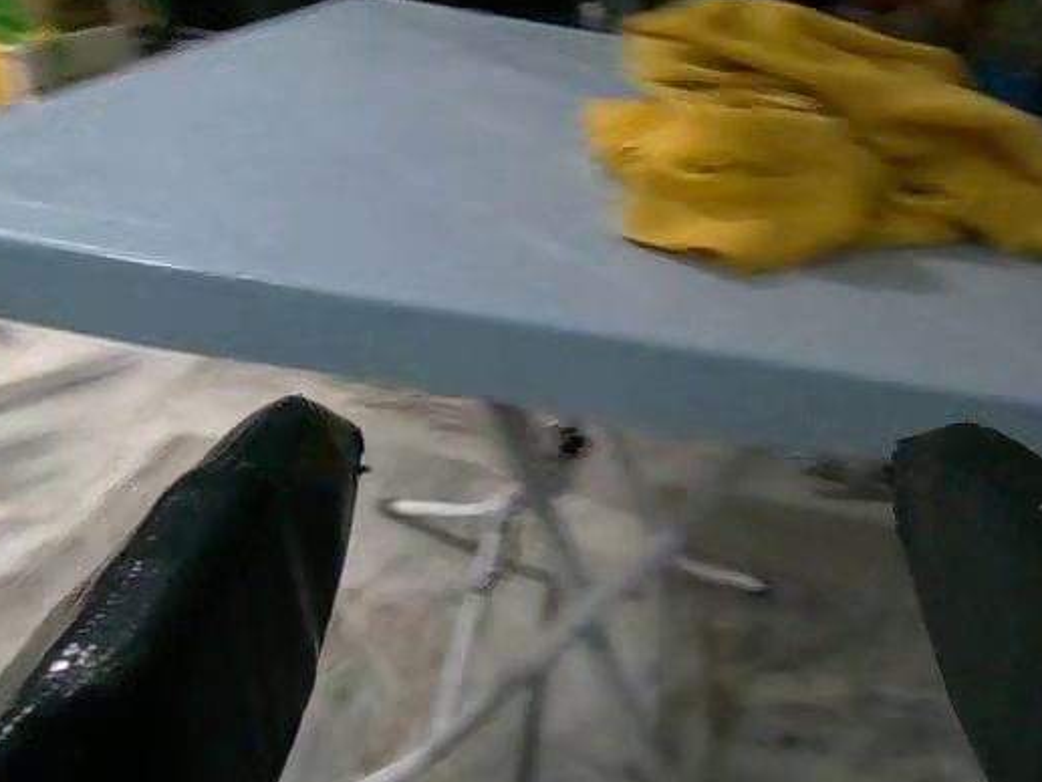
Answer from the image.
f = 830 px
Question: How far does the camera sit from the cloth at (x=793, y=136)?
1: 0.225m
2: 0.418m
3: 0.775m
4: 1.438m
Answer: 2

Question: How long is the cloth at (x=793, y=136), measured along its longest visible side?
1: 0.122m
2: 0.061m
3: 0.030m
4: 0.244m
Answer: 4

